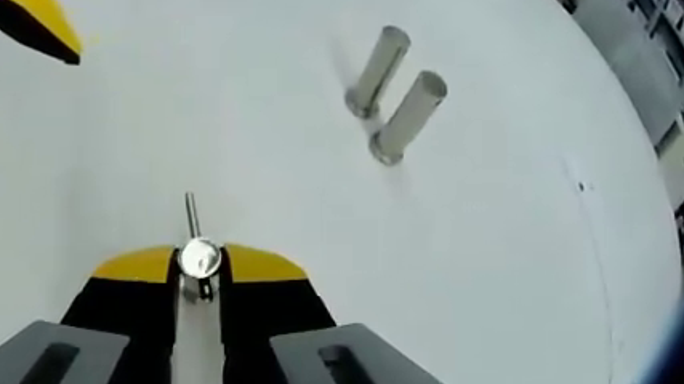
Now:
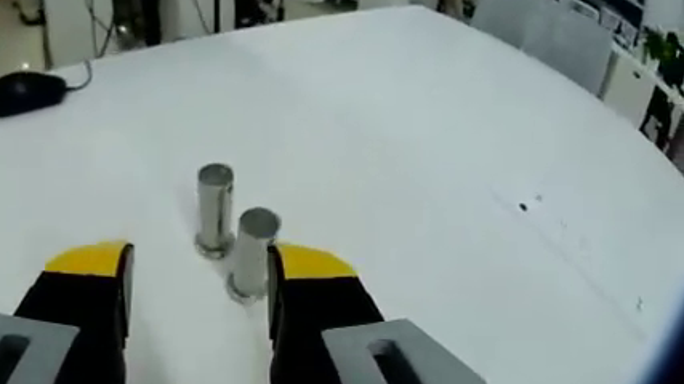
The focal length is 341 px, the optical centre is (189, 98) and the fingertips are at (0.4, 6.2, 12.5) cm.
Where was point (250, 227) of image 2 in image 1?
[427, 83]
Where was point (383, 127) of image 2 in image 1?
[495, 62]
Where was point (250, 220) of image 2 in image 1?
[428, 77]
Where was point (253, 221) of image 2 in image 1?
[428, 80]
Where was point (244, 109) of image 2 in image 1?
[384, 2]
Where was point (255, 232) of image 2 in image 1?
[430, 89]
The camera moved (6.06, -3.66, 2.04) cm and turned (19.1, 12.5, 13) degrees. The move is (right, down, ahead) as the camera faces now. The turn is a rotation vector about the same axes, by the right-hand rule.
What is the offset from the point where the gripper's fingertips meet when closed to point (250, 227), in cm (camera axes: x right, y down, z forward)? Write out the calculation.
Same point in image 1: (427, 83)
Lens distortion: too large to triangulate
Depth ≈ 14.4 cm
Right of the camera ≈ 2.8 cm
Down from the camera ≈ 5.8 cm
From the fingertips = (right, down, depth) - fingertips = (2.8, 5.8, 14.4) - (0.4, 6.2, 12.5) = (2.4, -0.4, 1.9) cm
If I closed now, would that point be between the fingertips? no
